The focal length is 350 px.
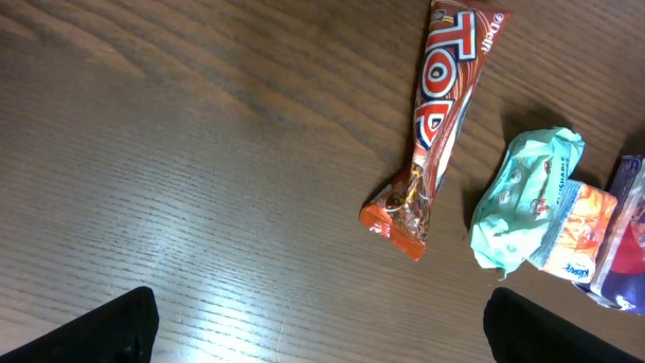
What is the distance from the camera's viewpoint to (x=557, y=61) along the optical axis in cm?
26.5

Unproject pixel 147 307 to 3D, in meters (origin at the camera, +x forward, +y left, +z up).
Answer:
(0.091, 0.047, -0.034)

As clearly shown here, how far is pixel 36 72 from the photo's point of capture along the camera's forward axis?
0.204m

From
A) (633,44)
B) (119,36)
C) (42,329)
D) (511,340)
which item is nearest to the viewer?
(511,340)

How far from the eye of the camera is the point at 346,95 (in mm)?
240

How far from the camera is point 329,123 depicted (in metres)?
0.242

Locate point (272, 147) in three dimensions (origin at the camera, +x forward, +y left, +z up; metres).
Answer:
(0.238, 0.034, 0.023)

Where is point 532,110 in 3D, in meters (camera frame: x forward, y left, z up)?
(0.269, -0.164, 0.056)

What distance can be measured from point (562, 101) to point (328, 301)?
0.244 metres

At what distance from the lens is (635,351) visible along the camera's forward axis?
342mm

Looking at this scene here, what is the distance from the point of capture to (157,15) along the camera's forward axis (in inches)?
8.25

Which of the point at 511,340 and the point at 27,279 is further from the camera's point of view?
the point at 27,279

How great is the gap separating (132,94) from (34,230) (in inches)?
4.33

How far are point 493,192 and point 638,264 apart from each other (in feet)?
0.404

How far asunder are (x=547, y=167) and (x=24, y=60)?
0.340 metres

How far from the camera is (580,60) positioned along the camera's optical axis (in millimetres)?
268

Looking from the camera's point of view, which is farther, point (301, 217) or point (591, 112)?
point (591, 112)

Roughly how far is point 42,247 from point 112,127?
93 millimetres

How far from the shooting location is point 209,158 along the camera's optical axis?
23.1 centimetres

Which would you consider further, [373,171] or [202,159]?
[373,171]

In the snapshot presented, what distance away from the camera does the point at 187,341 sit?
253 mm

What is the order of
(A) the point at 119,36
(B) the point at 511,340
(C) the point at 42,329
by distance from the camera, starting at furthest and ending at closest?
(C) the point at 42,329 > (A) the point at 119,36 > (B) the point at 511,340

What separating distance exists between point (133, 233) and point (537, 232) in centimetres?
27.6
